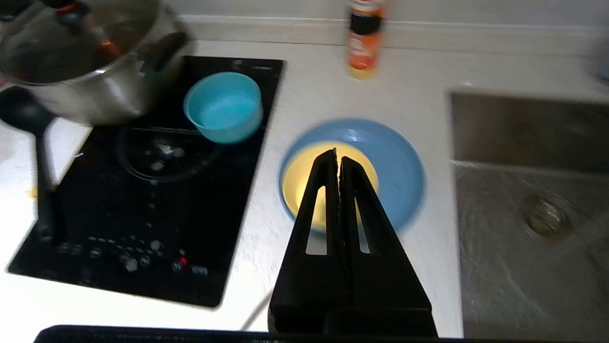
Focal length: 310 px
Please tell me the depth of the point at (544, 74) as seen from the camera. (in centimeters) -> approx. 51.5 centimeters
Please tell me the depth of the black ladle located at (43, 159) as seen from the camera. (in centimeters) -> approx. 48.5 centimeters
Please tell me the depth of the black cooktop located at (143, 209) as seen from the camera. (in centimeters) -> approx. 43.8 centimeters
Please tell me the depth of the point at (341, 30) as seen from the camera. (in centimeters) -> approx. 56.9 centimeters
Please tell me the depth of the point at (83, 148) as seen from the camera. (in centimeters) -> approx. 49.6 centimeters
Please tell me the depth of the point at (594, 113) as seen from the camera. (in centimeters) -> approx. 52.0 centimeters
